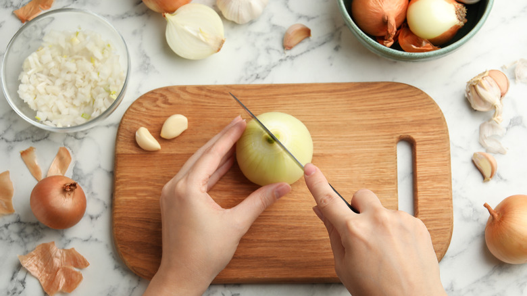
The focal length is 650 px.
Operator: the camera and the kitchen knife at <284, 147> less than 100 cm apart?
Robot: Yes.
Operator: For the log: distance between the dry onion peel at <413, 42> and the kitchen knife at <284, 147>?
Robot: Approx. 19.9 cm.
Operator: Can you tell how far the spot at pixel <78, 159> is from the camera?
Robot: Approx. 76.4 cm.
